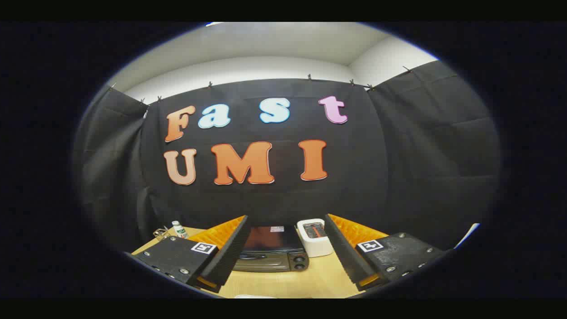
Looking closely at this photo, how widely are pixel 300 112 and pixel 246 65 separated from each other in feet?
3.648

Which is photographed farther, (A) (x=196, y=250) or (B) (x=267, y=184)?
(B) (x=267, y=184)

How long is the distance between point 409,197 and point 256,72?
193.5cm

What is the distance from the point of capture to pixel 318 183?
0.923m

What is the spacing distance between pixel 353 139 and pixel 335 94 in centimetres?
43.3

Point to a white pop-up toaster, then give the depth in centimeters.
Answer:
(313,237), 47.8 centimeters

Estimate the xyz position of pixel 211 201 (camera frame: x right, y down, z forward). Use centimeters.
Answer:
(-50.4, 32.7, 90.4)

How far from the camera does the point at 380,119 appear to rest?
38.69 inches

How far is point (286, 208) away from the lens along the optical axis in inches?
35.71

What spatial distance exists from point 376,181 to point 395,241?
3.468ft

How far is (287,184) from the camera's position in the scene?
0.920 meters

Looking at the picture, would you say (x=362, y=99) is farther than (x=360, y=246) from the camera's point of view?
Yes

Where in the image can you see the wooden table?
[283, 282]

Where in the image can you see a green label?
(178, 228)

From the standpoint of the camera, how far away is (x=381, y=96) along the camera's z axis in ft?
3.082

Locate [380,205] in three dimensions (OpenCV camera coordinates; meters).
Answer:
(0.743, 0.399, 0.902)

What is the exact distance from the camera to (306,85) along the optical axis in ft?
3.234

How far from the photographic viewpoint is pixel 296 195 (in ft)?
3.003

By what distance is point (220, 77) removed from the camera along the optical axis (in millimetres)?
1291

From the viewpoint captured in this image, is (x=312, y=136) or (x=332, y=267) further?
(x=312, y=136)

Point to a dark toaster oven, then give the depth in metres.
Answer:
(270, 253), 0.373 metres
